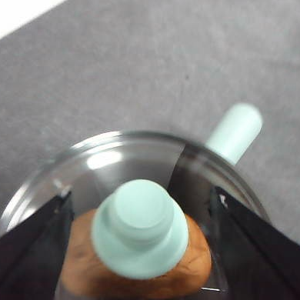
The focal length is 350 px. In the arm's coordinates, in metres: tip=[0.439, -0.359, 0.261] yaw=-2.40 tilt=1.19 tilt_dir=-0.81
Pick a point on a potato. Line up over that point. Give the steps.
Potato: at (193, 264)
Going straight down, the gripper lands at: (150, 280)
Offset right in the image ≈ 0.023 m
Offset up in the image ≈ 0.016 m
Image right, in the arm's axes = (cos(yaw), sin(yaw)) = (cos(-2.40), sin(-2.40)) = (-0.737, -0.675)
Image up, in the arm's axes = (-sin(yaw), cos(yaw)) = (0.675, -0.737)
Move = offset right × image right + offset up × image up = 0.023 × (-0.737, -0.675) + 0.016 × (0.675, -0.737) = (-0.006, -0.027) m
New position = tip + move = (0.439, -0.359) + (-0.006, -0.027) = (0.433, -0.386) m
Distance to move = √((-0.006)² + (-0.027)²) = 0.028 m
Lined up before moving (within 0.02 m)? 0.028 ≥ 0.02, so no
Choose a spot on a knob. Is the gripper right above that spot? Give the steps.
Knob: at (141, 227)
Going straight down, the gripper lands at: (150, 280)
Offset right in the image ≈ -0.003 m
Offset up in the image ≈ 0.014 m
Image right, in the arm's axes = (cos(yaw), sin(yaw)) = (cos(-2.40), sin(-2.40)) = (-0.737, -0.675)
Image up, in the arm's axes = (-sin(yaw), cos(yaw)) = (0.675, -0.737)
Move = offset right × image right + offset up × image up = -0.003 × (-0.737, -0.675) + 0.014 × (0.675, -0.737) = (0.012, -0.008) m
New position = tip + move = (0.439, -0.359) + (0.012, -0.008) = (0.451, -0.367) m
Distance to move = √(0.012² + (-0.008)²) = 0.014 m
Lined up (within 0.02 m)? 0.014 < 0.02, so yes
